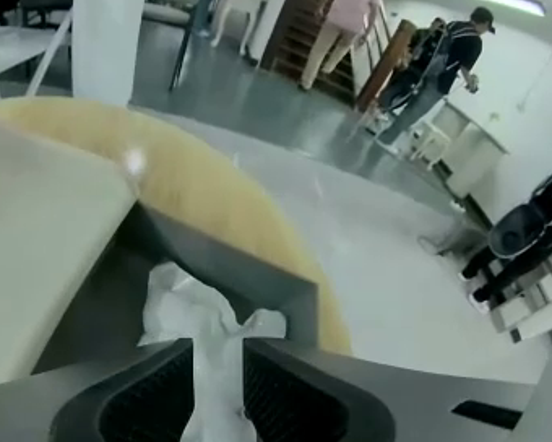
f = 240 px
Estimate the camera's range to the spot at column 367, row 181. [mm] 1670 mm
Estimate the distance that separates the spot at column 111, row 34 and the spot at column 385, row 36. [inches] 133.3 in
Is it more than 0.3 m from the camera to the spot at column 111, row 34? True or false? True
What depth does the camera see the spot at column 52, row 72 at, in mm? 896 mm
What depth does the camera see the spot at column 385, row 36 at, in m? 2.764 m
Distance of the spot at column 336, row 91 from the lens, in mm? 2985 mm
